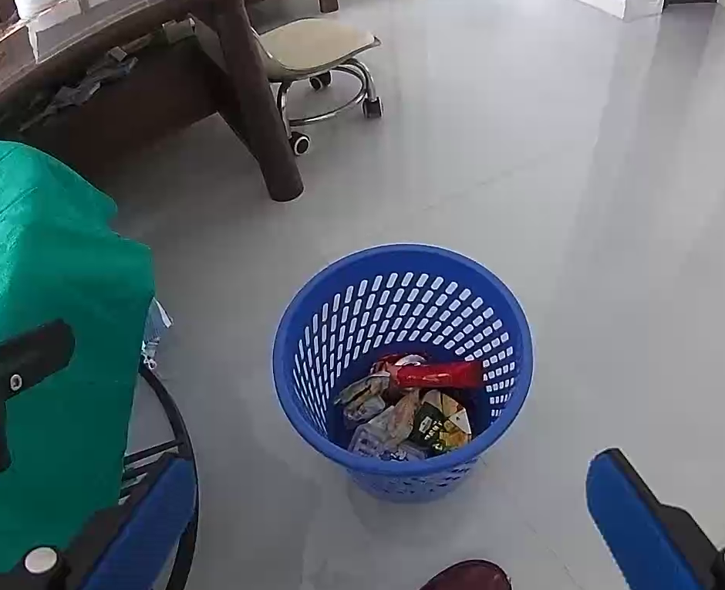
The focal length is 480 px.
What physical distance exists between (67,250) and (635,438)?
2.387 ft

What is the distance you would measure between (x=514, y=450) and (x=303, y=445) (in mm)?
299

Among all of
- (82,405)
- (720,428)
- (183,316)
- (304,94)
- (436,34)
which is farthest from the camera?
(436,34)

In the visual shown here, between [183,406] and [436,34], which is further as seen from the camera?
[436,34]

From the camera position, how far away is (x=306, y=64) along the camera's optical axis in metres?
0.898

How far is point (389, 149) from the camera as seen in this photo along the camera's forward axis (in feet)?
3.367

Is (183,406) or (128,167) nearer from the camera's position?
(183,406)

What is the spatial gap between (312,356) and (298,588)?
0.312 meters

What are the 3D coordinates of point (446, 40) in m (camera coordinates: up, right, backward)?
(0.842, 0.265, -1.385)

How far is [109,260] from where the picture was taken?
1.126 ft

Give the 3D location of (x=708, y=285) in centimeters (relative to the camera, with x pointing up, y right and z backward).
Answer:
(3.1, 65.7, -73.1)

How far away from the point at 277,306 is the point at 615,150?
846mm

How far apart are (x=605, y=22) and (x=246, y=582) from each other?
210.8cm

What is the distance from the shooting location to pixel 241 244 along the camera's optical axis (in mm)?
898

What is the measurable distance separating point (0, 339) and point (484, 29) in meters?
1.667

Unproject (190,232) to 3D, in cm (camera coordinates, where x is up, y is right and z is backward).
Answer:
(13.4, -35.9, -94.0)

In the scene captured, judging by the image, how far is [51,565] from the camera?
0.059 meters

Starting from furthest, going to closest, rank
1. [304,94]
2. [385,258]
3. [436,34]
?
[436,34] → [304,94] → [385,258]

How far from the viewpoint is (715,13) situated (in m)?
1.746

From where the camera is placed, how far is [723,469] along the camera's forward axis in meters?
0.532

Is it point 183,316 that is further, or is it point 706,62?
point 706,62

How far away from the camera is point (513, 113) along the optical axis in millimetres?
1089

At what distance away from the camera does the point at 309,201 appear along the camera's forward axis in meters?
0.947
